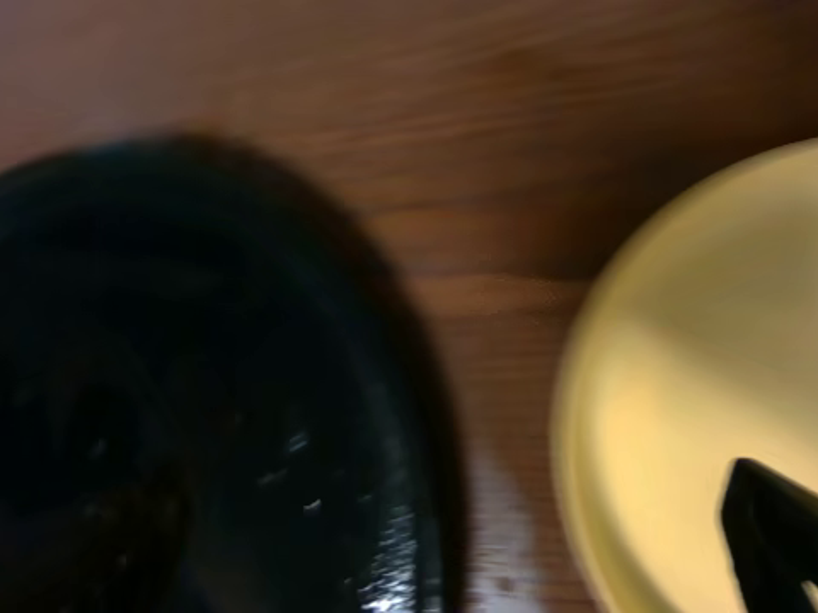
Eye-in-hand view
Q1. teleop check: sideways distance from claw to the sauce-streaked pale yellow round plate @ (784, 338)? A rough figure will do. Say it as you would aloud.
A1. eleven centimetres to the right

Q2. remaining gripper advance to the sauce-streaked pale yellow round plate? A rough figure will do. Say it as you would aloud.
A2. nine centimetres

